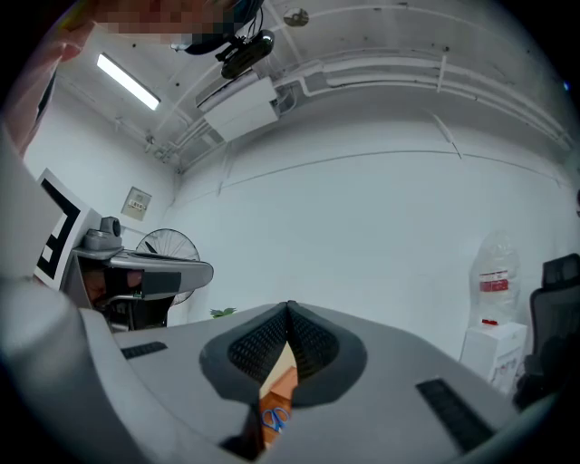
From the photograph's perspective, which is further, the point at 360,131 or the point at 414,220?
the point at 360,131

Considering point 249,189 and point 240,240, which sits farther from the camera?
point 249,189

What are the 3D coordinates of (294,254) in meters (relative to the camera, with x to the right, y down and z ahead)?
(0.028, 0.135, 0.935)

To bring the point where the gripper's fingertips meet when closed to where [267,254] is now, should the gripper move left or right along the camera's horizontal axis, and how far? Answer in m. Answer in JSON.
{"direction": "left", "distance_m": 0.161}

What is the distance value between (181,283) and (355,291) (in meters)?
0.815

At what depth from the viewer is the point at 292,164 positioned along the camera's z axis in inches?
48.33

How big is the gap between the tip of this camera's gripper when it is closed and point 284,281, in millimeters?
841

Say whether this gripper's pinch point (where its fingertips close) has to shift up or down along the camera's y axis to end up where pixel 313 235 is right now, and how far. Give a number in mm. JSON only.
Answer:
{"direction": "up", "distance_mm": 49}

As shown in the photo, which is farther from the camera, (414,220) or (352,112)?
(352,112)

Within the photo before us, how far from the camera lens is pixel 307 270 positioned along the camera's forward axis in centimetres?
86.3

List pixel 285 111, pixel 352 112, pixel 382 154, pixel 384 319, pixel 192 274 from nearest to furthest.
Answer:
pixel 192 274
pixel 384 319
pixel 382 154
pixel 352 112
pixel 285 111

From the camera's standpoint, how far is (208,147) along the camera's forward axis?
6.555 ft

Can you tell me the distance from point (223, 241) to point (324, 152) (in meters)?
1.275

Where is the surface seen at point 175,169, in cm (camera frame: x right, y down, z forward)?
(-241.9, -138.6, 223.6)

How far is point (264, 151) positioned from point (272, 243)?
3.888 ft

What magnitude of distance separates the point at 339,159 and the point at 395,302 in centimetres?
109.7

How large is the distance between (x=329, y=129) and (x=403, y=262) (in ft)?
4.618

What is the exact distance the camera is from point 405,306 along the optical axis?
56.3 cm

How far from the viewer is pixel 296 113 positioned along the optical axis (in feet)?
4.980

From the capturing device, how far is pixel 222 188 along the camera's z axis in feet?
5.230

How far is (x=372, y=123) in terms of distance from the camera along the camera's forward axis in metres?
1.018

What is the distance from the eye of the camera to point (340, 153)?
104.8cm

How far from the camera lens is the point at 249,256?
3.568 ft

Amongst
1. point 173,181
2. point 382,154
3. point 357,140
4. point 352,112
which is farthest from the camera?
point 173,181

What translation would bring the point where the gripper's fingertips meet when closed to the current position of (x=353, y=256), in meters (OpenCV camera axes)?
(0.388, 0.081, 0.665)

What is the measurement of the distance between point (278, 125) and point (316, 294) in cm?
208.5

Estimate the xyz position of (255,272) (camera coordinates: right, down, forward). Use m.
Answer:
(-0.268, 0.290, 1.017)
